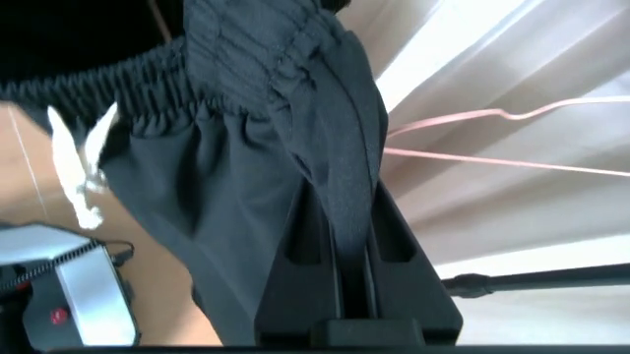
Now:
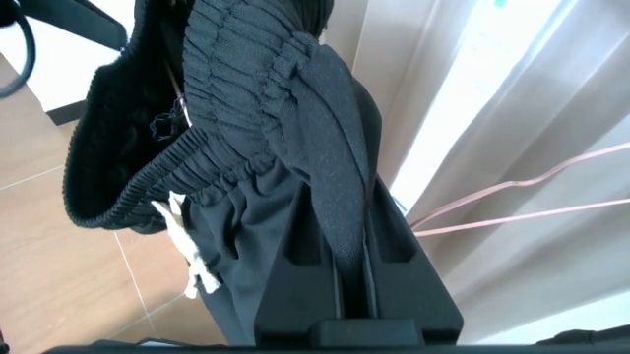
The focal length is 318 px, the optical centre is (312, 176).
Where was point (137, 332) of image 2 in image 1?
[24, 214]
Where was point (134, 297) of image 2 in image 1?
[24, 176]
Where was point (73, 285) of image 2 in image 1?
out of view
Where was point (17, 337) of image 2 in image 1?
out of view
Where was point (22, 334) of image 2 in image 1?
out of view
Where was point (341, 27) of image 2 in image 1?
out of view
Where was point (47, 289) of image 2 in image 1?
out of view
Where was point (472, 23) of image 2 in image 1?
out of view
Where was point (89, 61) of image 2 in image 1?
out of view
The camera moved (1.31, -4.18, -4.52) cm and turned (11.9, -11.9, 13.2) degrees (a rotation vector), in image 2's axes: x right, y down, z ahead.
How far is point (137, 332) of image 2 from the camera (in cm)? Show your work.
Same point in image 1: (24, 214)
Lens distortion: too large to triangulate
Estimated depth ≈ 102.9 cm
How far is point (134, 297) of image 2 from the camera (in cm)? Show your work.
Same point in image 1: (24, 176)
Lens distortion: small
Without the rotation = (24, 176) rotated by (-11.9, 11.9, -13.2) degrees = (131, 290)
Shift in y = 290 − 297 = -7 px, too small to triangulate
Estimated depth ≈ 109.3 cm
